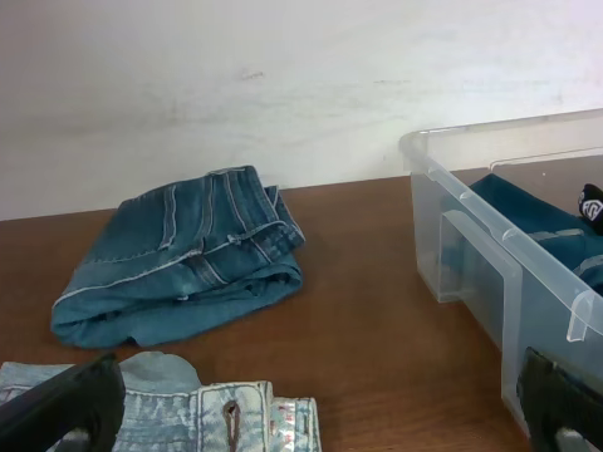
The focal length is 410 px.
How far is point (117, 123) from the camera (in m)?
0.537
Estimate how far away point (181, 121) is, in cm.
54.8
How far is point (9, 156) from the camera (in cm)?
53.7
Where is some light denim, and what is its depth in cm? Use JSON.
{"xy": [173, 421], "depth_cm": 24.3}
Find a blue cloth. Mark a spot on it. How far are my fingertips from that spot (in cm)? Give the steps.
Where the fingertips would meet: at (320, 371), depth: about 9.5 cm
Blue cloth: at (190, 264), depth: about 37.1 cm
Forward = object depth - fingertip depth = 37.1 - 9.5 = 27.6 cm
Right of the fingertips: about -12.2 cm
Down from the fingertips: about 0.0 cm
Total distance = sqrt(forward^2 + right^2 + down^2) = sqrt(27.6^2 + (-12.2)^2 + 0.0^2) = 30.2 cm
